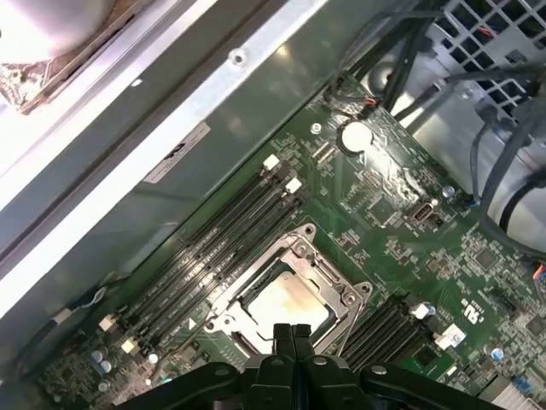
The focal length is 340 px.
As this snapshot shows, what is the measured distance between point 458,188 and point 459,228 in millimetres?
28

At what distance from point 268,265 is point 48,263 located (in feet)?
0.513

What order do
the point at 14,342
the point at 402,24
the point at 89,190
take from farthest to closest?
1. the point at 402,24
2. the point at 14,342
3. the point at 89,190

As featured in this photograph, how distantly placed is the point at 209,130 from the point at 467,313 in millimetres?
214

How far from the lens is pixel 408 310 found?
221 mm

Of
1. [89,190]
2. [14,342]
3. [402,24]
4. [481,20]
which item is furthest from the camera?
[402,24]

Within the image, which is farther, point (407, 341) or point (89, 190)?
point (407, 341)

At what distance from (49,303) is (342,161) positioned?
186 millimetres

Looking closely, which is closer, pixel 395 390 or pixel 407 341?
pixel 395 390

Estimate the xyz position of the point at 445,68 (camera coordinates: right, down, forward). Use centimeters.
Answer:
(12.9, -10.3, 24.8)

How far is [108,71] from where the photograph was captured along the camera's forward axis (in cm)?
25.7

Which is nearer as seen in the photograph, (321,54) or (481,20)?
(321,54)

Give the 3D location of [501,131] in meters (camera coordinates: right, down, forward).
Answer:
(0.168, -0.057, 0.245)

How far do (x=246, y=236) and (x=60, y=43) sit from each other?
0.621ft

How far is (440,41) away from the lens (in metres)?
0.234

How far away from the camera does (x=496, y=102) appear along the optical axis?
237 mm

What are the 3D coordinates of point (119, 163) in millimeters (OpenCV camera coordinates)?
(-37, -11, 83)

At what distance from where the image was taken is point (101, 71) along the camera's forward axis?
0.257 m

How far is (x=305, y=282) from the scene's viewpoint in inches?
8.81

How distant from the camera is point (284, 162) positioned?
0.231 metres

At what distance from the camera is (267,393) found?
0.091m

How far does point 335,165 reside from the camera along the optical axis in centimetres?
23.1

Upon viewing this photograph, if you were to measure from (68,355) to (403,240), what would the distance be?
243 mm
